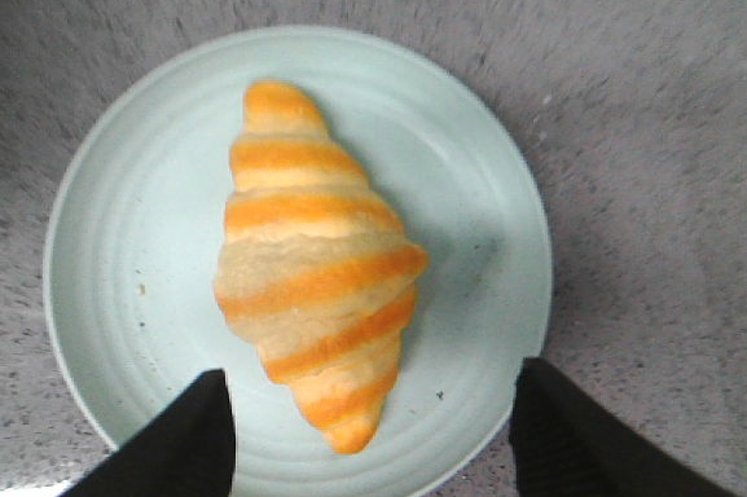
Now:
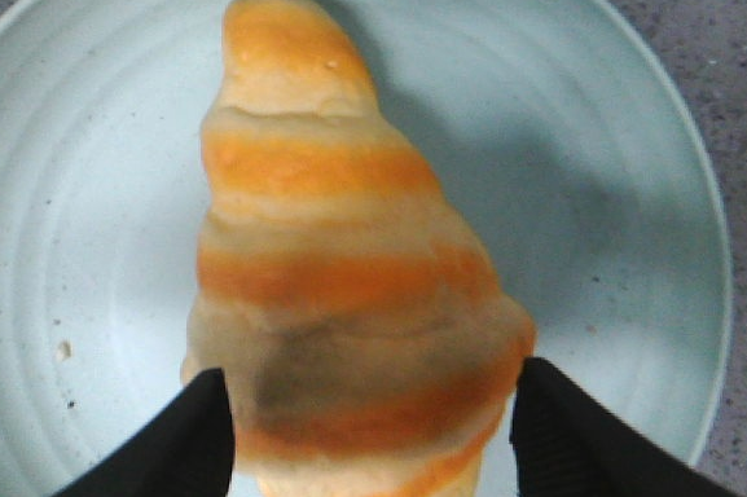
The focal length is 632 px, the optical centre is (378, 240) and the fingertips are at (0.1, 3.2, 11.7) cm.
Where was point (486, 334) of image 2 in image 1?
[386, 242]
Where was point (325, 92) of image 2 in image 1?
[296, 123]
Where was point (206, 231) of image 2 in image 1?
[230, 198]
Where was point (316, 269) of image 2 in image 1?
[288, 200]
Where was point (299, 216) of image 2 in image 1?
[280, 178]
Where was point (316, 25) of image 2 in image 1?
[292, 94]
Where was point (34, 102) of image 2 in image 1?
[138, 143]
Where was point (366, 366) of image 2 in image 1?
[318, 250]
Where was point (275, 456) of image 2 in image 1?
[265, 311]
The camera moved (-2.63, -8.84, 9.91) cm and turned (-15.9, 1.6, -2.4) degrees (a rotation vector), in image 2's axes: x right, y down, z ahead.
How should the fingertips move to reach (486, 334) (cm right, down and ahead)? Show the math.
Same point in image 1: (386, 242)
Lens distortion: small
Without the rotation = (386, 242) rotated by (15.9, -1.6, 2.4) degrees = (372, 62)
Disparity in y = 62 − 334 = -272 px
Pixels from centre = 62 − 240 = -178 px
Depth = (focal length × move down − pixels from centre × move ahead) ÷ disparity = (632 × (-8.84) − (-178) × 9.91) ÷ (-272) = (-5586.88 − (-1763.98)) ÷ (-272) = -3822.9 ÷ (-272) = 14.1 cm
Right of the camera = (x − centre x) × depth ÷ focal length = (486 − 378) × 14.1 ÷ 632 = 2.4 cm
Down from the camera = (y − centre y) × depth ÷ focal length = (334 − 240) × 14.1 ÷ 632 = 2.1 cm
Offset = (right, down, depth) − fingertips = (2.4, 2.1, 14.1) − (0.1, 3.2, 11.7) = (2.3, -1.1, 2.4) cm
Is that point where the fingertips would close? no
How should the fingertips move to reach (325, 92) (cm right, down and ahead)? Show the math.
Same point in image 1: (296, 123)
Lens distortion: small
Without the rotation = (296, 123) rotated by (15.9, -1.6, 2.4) degrees = (278, -79)
Disparity in y = -79 − 92 = -171 px
Pixels from centre = -79 − 240 = -319 px
Depth = (focal length × move down − pixels from centre × move ahead) ÷ disparity = (632 × (-8.84) − (-319) × 9.91) ÷ (-171) = (-5586.88 − (-3161.29)) ÷ (-171) = -2425.59 ÷ (-171) = 14.2 cm
Right of the camera = (x − centre x) × depth ÷ focal length = (325 − 378) × 14.2 ÷ 632 = -1.2 cm
Down from the camera = (y − centre y) × depth ÷ focal length = (92 − 240) × 14.2 ÷ 632 = -3.3 cm
Offset = (right, down, depth) − fingertips = (-1.2, -3.3, 14.2) − (0.1, 3.2, 11.7) = (-1.3, -6.5, 2.5) cm
Is that point where the fingertips would close? no
